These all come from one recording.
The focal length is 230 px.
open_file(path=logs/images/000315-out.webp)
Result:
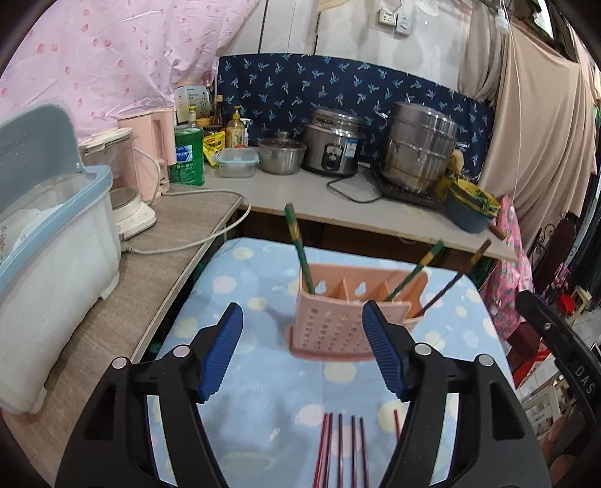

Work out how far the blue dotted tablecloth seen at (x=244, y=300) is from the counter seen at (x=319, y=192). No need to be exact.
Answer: 479 mm
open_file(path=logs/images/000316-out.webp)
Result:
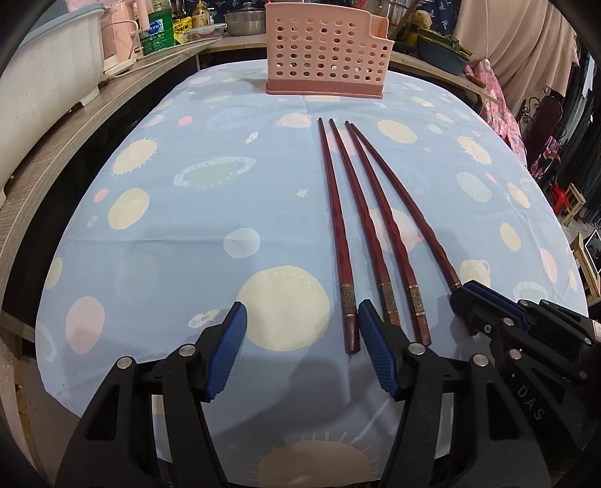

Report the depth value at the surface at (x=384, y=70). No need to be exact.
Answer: 263 mm
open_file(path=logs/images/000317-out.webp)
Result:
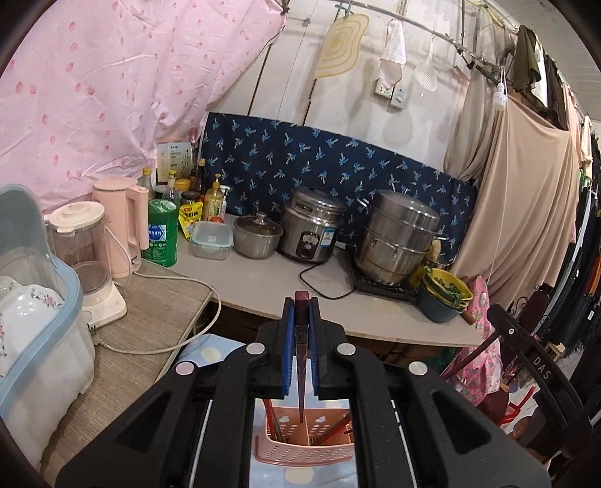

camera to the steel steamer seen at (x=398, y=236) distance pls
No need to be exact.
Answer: 745 mm
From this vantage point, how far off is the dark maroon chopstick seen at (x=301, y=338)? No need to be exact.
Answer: 116 mm
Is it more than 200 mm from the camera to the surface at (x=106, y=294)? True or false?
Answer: true
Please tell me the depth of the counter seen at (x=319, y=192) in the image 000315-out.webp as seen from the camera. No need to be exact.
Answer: 760 mm
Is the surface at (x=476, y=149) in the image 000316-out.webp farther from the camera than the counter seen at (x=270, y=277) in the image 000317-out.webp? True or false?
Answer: false
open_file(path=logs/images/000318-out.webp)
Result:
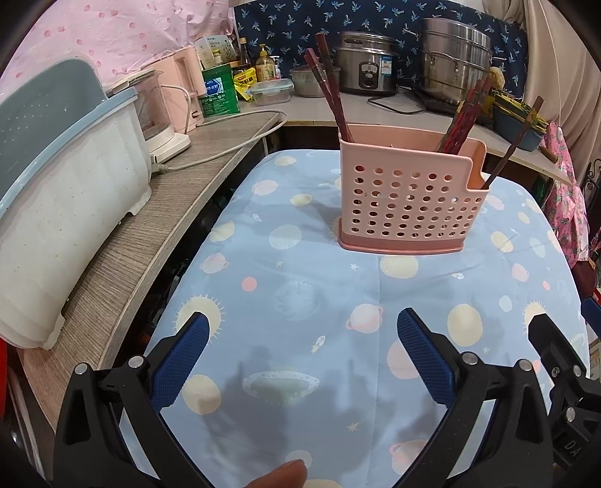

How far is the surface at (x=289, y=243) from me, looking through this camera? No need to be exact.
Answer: 314 mm
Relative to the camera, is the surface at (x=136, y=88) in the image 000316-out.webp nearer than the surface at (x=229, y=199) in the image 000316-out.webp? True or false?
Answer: false
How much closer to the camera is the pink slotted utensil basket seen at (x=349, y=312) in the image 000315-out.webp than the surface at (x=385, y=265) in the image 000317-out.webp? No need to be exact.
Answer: 532 mm
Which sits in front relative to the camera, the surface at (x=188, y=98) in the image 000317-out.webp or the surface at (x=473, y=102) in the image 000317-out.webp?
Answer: the surface at (x=188, y=98) in the image 000317-out.webp
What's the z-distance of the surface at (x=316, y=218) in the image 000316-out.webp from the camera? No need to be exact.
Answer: 163 mm
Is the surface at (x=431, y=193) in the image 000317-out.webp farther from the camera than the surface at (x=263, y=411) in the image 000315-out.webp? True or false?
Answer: true
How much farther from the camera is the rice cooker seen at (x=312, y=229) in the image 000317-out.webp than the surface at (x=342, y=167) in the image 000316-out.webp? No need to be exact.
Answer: 643 mm
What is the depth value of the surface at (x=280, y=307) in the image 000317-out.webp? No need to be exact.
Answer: 638 mm
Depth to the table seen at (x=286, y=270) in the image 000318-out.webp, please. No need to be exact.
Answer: 285 mm
